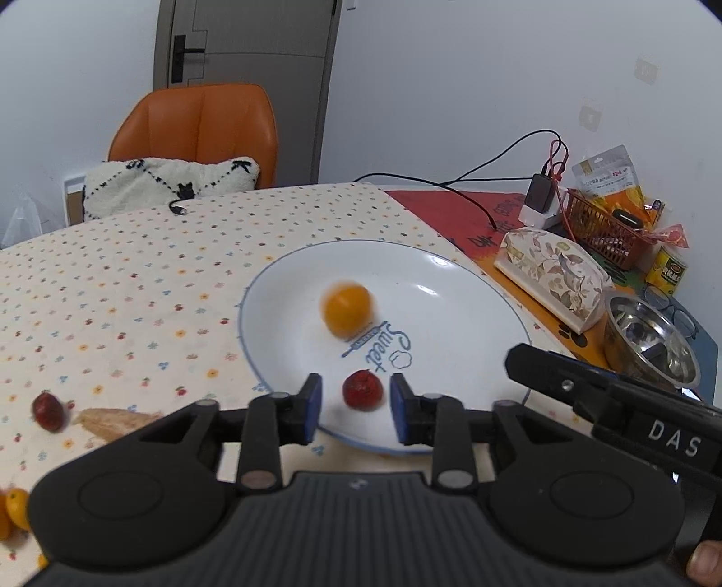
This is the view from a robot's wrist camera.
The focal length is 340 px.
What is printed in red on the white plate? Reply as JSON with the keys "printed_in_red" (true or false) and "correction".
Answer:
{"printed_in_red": false, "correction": "The lettering and design on the white plate are blue, not red."}
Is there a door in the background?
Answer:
Yes, there is a grey door behind the chair.
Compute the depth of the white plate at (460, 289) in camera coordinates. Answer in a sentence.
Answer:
The z-distance from the camera to the white plate at (460, 289) is 285 millimeters.
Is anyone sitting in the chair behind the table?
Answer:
No, nobody is.
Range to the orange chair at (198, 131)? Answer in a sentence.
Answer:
The camera sees the orange chair at (198, 131) at a depth of 746 millimeters.
